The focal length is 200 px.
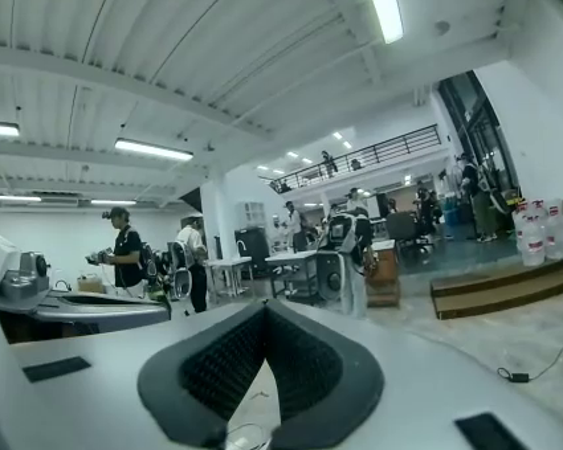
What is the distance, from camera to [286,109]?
2.590 metres

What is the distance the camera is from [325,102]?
101.26 inches

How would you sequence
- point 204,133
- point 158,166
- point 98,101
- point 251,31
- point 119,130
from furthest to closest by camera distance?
point 158,166
point 204,133
point 119,130
point 98,101
point 251,31

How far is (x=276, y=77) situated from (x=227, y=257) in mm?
3253

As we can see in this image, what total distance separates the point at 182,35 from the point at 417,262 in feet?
12.636

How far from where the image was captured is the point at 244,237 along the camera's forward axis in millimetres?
3792

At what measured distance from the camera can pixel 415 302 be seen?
2.144m

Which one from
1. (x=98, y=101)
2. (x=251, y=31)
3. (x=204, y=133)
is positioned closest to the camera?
(x=251, y=31)

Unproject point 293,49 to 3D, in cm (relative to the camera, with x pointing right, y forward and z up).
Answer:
(14.8, 153.4, 169.6)

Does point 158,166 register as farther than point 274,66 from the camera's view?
Yes

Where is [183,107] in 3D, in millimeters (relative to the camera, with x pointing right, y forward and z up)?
(-1072, 1828, 1280)

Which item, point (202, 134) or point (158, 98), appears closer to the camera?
point (158, 98)

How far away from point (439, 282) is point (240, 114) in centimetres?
330.1

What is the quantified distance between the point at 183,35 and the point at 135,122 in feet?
4.757

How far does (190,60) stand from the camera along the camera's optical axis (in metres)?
1.385

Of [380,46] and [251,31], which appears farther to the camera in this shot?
[380,46]

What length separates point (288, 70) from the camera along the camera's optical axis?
182.6 centimetres

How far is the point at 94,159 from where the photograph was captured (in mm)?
2339

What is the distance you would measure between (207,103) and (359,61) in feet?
6.225

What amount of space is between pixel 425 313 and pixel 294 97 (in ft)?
9.839

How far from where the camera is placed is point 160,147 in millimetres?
2320

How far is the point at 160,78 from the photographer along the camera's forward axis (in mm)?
1487

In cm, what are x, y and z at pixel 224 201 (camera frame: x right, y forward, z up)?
(-118.4, 404.2, 47.3)
